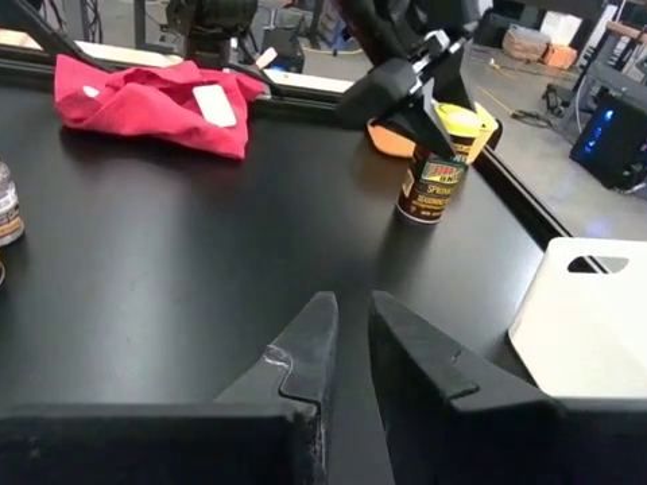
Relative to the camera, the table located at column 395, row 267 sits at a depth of 38.1 centimetres.
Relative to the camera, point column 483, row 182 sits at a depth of 55.8 centimetres.
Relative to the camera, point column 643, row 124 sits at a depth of 272.5 centimetres.
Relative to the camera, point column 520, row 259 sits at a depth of 43.4 centimetres.
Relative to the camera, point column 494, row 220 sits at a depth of 48.5 centimetres.
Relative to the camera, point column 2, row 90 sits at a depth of 48.2 centimetres.
